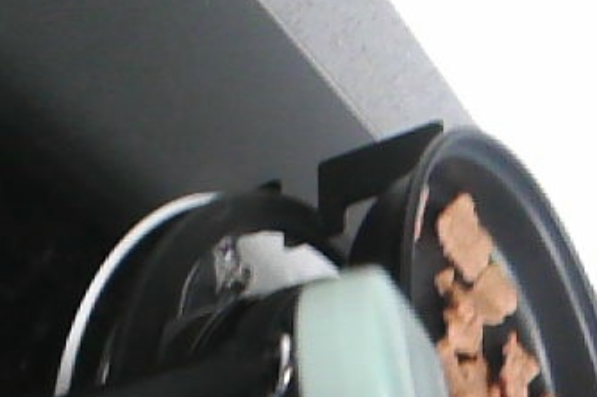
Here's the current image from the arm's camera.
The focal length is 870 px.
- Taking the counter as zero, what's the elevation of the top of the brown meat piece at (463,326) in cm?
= 6.6
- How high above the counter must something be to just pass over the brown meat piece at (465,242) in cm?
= 6.7
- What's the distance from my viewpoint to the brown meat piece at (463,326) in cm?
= 26.3
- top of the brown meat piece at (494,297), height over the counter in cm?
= 6.4
